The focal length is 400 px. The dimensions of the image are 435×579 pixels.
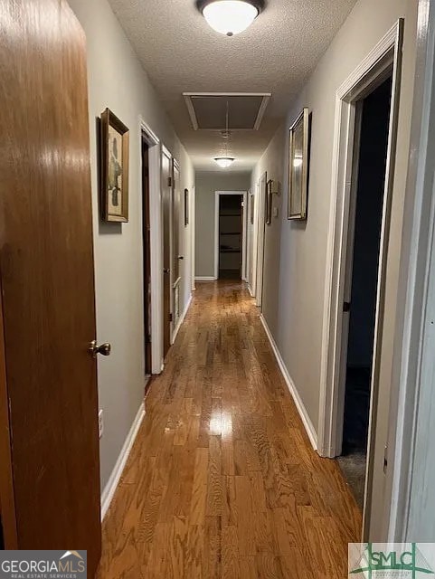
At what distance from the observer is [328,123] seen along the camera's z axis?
7.57 feet

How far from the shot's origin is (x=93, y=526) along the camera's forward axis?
147cm

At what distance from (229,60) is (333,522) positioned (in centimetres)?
264

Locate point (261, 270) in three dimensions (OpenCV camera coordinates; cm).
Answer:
(67, -29, 611)

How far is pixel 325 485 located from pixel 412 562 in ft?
4.58

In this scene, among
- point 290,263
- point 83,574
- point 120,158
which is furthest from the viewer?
point 290,263

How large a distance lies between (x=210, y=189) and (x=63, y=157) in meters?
7.99

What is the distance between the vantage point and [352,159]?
6.88 ft

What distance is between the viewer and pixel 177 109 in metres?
3.65

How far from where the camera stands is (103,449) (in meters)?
1.91

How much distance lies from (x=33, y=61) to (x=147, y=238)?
2.48 metres

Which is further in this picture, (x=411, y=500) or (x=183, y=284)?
(x=183, y=284)

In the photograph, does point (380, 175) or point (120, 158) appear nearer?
point (120, 158)

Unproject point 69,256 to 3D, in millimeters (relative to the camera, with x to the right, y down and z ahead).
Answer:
(-440, -98, 1197)

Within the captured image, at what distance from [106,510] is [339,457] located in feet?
4.34

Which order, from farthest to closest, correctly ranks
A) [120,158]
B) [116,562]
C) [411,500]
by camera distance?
[120,158]
[116,562]
[411,500]

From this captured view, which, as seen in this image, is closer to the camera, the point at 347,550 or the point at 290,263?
the point at 347,550

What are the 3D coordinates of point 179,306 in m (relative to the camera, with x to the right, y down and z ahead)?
(-0.50, 0.22, 5.27)

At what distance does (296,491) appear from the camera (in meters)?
2.05

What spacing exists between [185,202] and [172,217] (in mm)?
1760

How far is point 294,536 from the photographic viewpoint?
5.76ft

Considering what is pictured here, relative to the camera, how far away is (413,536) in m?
0.80

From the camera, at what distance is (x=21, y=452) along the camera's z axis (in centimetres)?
89
